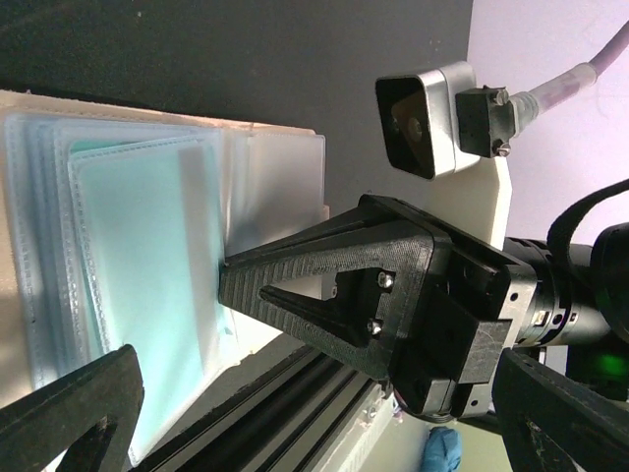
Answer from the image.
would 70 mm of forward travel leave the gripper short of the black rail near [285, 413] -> Yes
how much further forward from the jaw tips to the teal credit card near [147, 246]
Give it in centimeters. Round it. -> 3 cm
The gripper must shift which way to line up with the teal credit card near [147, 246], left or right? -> Left
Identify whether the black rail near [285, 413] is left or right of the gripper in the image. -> Left
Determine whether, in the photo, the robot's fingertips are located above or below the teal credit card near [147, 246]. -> Below
